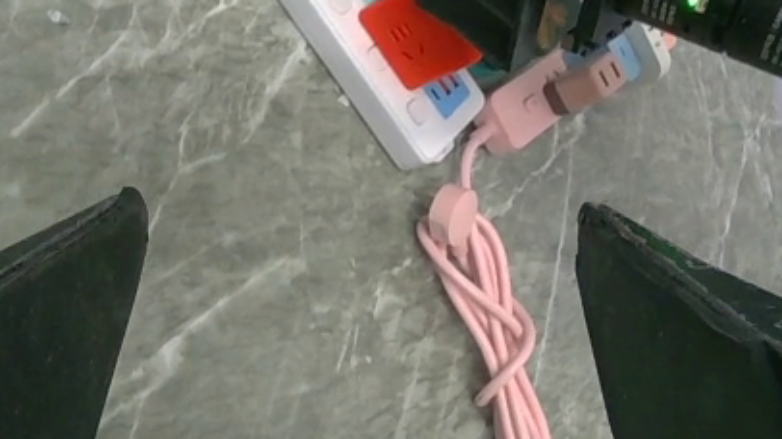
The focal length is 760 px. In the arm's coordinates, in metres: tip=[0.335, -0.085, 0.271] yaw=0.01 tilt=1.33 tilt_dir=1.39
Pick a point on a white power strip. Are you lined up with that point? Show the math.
White power strip: pixel (418, 126)
Spot straight below the gripper: (33, 330)
Offset right in the picture ≈ 0.196 m
Offset up in the picture ≈ 0.139 m
Picture right, in the arm's axes = (cos(yaw), sin(yaw)) = (cos(0.01), sin(0.01)) = (1.000, 0.010)
Picture up, in the arm's axes = (-sin(yaw), cos(yaw)) = (-0.010, 1.000)
Move = offset right * picture right + offset up * picture up = 0.196 * (1.000, 0.010) + 0.139 * (-0.010, 1.000) = (0.195, 0.141) m
Goal = tip + move = (0.335, -0.085) + (0.195, 0.141) = (0.530, 0.056) m
Length of the move = sqrt(0.195^2 + 0.141^2) = 0.241 m
Lined up (within 0.02 m)? 0.241 >= 0.02, so no
